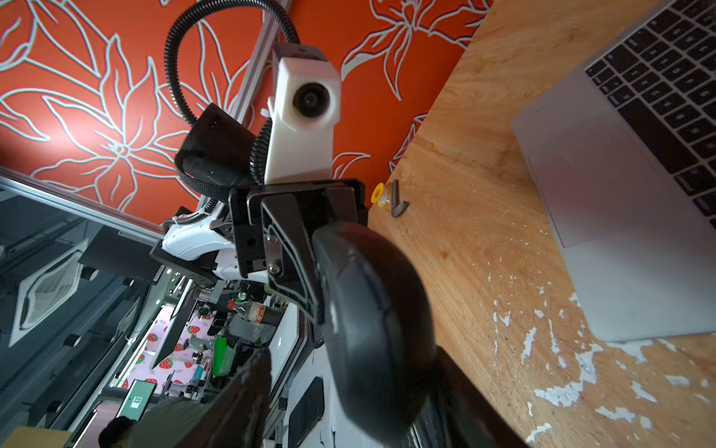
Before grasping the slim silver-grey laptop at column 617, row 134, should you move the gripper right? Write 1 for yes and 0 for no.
1
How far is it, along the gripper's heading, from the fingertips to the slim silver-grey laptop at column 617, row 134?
The approach depth from the fingertips to the slim silver-grey laptop at column 617, row 134 is about 8.1 inches.
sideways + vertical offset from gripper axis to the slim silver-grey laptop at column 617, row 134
To center the slim silver-grey laptop at column 617, row 134 on the tool axis, the gripper moves 10.8 inches right and 1.8 inches up.
